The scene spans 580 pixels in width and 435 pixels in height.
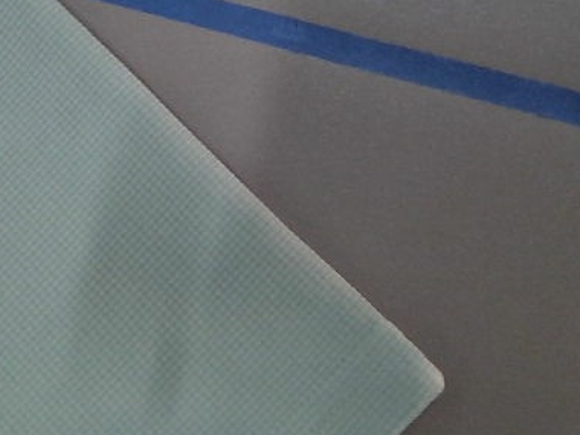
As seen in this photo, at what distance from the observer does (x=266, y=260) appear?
212mm

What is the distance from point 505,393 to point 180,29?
5.70 inches

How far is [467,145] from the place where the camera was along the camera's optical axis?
8.42 inches

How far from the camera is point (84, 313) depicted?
0.212 meters

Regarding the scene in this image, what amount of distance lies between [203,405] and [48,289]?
58 mm

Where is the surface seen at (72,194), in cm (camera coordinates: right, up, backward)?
(-6.7, 0.7, -21.3)

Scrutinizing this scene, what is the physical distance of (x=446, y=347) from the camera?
0.696 feet

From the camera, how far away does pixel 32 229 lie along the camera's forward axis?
0.697 feet

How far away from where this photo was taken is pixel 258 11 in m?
0.215

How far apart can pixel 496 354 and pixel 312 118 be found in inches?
3.44

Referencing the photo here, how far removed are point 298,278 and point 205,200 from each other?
0.119 ft

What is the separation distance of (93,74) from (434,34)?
0.106m

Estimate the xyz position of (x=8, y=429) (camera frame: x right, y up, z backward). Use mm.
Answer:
(-83, -63, -211)

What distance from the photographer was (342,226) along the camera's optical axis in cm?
21.3

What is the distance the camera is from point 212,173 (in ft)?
0.698

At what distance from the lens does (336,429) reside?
21.0 cm

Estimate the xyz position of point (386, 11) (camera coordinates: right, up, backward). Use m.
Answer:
(0.030, 0.064, -0.215)

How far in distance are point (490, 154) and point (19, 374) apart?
15.5cm
